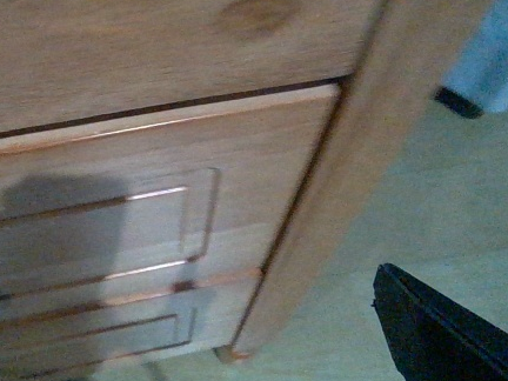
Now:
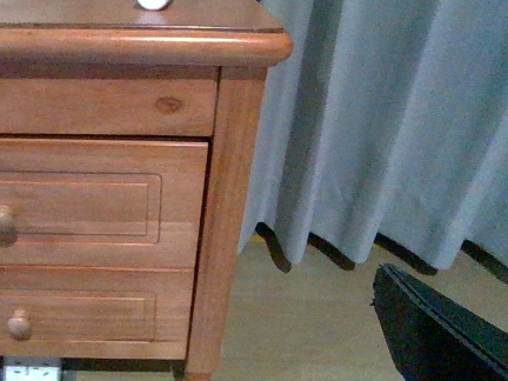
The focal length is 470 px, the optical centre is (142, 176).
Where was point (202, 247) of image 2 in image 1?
[281, 247]
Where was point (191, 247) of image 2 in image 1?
[260, 251]
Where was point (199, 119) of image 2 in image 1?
[332, 40]
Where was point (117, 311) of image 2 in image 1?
[131, 333]
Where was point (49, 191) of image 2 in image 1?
out of view
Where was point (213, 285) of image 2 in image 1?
[288, 283]
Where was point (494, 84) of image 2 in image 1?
out of view
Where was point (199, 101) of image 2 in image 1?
out of view
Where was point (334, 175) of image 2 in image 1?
hidden
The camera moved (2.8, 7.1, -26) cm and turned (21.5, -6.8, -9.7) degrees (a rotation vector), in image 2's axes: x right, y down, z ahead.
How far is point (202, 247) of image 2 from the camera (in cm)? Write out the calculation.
In image 1: (281, 247)
Lens distortion: small
Without the rotation = (281, 247) rotated by (-21.5, 6.8, 9.7) degrees = (338, 491)
Disparity in y = 491 - 247 = 244 px
Pixels from centre = 491 - 176 = 315 px
Depth = (focal length * move down - pixels from centre * move ahead) / disparity = (470 * 7.1 - 315 * (-26)) / 244 = (3337 - (-8190)) / 244 = 11527 / 244 = 47.2 cm
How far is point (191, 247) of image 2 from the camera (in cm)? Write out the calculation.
In image 1: (260, 251)
Lens distortion: small
Without the rotation = (260, 251) rotated by (-21.5, 6.8, 9.7) degrees = (312, 491)
Disparity in y = 491 - 247 = 244 px
Pixels from centre = 491 - 176 = 315 px
Depth = (focal length * move down - pixels from centre * move ahead) / disparity = (470 * 7.1 - 315 * (-26)) / 244 = (3337 - (-8190)) / 244 = 11527 / 244 = 47.2 cm
